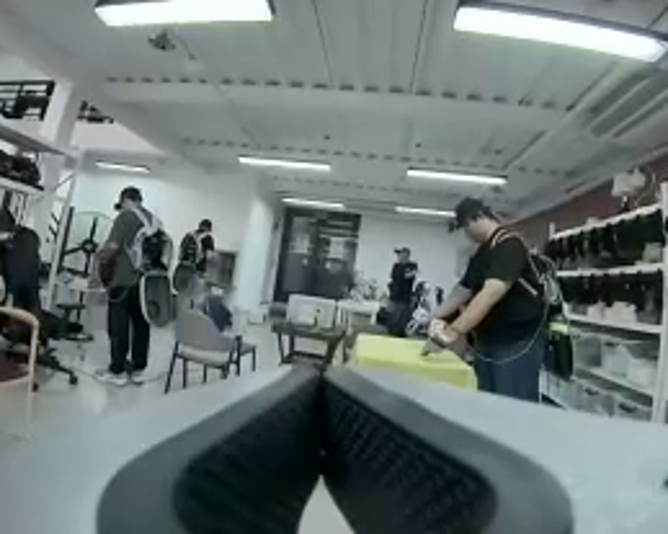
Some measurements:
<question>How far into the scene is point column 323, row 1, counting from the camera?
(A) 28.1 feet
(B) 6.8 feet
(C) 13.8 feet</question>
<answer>B</answer>
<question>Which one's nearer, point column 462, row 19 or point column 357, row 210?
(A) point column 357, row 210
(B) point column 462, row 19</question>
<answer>B</answer>
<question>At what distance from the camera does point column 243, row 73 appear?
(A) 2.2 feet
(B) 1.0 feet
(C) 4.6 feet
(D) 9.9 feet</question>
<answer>D</answer>
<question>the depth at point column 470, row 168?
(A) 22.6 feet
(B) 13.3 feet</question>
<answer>B</answer>
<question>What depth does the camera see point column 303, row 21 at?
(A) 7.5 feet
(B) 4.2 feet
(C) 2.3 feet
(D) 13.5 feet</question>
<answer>A</answer>
